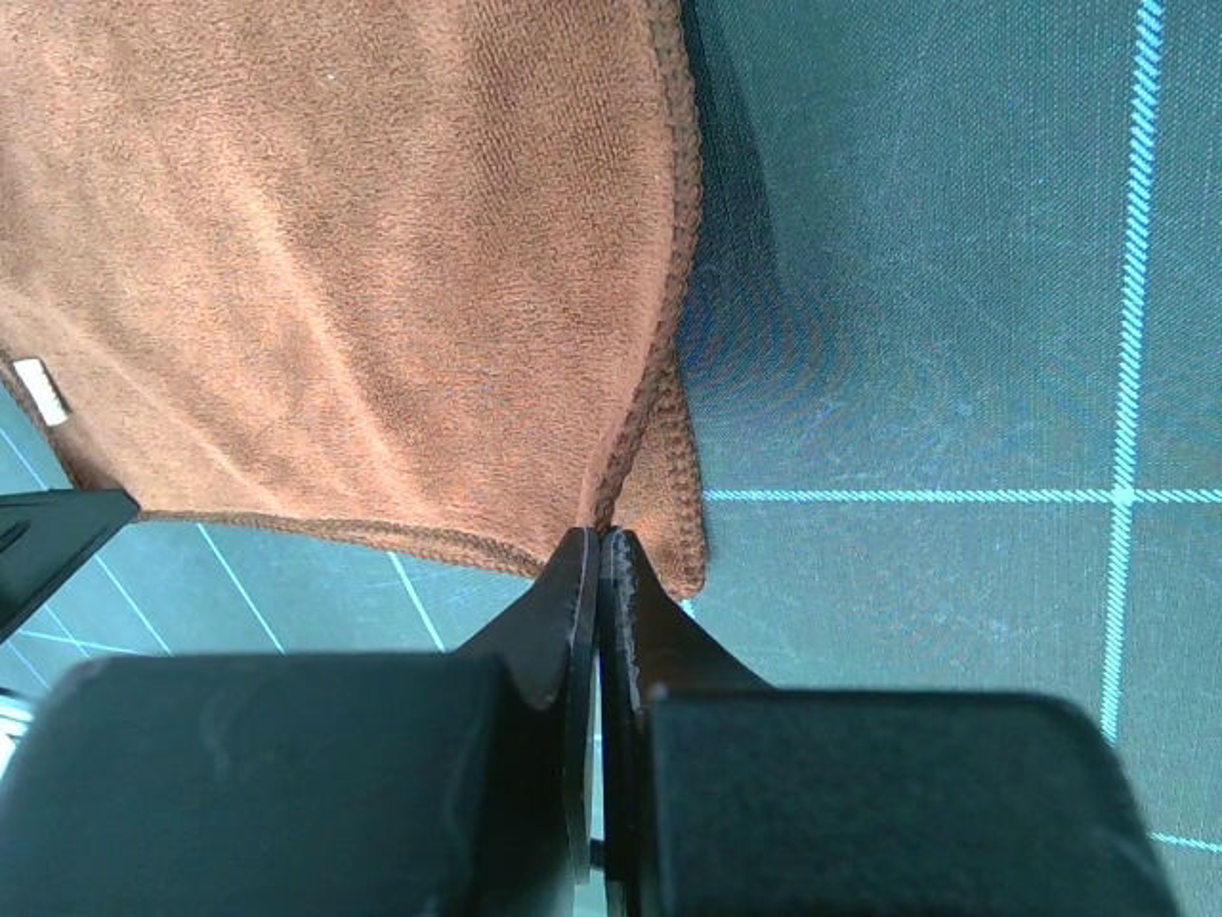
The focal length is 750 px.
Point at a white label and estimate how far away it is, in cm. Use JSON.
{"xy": [31, 371], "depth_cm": 27.6}
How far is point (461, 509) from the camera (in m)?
0.221
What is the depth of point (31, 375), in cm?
27.8
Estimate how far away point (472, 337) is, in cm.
18.2
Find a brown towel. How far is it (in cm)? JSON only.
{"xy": [346, 258], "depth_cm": 18.4}
